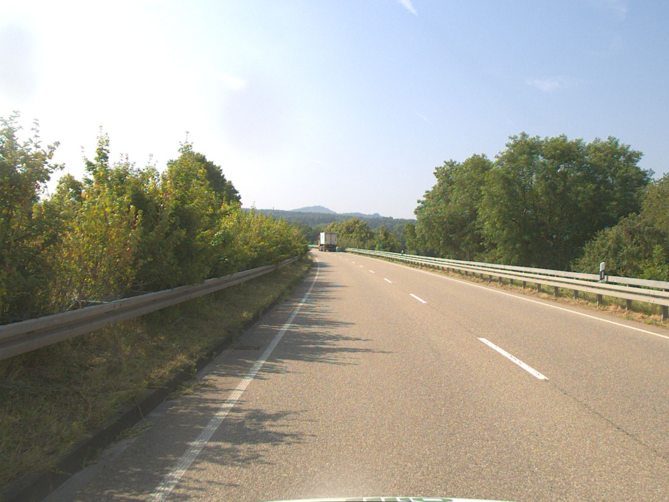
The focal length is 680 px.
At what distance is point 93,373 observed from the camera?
6.87 metres

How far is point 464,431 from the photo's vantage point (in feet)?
19.0

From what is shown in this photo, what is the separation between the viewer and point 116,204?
9445 mm

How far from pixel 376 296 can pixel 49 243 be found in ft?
54.5

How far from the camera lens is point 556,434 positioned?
5725 millimetres

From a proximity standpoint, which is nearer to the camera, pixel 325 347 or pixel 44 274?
pixel 44 274

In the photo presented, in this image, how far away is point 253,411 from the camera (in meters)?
6.59

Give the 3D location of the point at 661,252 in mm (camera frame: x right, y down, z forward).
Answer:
(27320, 90, 55362)

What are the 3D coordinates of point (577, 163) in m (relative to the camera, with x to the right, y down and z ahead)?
(26.05, -8.89, 71.24)

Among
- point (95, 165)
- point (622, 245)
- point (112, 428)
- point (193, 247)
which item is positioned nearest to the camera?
point (112, 428)

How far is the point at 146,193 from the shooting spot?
10641 millimetres

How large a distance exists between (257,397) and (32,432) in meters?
2.61

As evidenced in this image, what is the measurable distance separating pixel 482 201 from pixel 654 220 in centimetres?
1773

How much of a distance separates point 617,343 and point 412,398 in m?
6.07

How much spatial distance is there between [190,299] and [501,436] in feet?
25.8

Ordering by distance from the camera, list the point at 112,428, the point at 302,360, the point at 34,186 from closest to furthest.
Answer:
the point at 112,428 < the point at 34,186 < the point at 302,360

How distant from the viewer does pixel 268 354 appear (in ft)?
33.3

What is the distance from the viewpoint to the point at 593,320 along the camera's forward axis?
606 inches

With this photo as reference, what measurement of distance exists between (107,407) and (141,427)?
378 mm

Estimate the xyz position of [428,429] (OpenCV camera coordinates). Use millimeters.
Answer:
(823, 1490, 5886)

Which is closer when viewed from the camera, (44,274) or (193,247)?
(44,274)

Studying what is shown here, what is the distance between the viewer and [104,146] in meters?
10.6

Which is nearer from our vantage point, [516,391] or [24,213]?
[24,213]
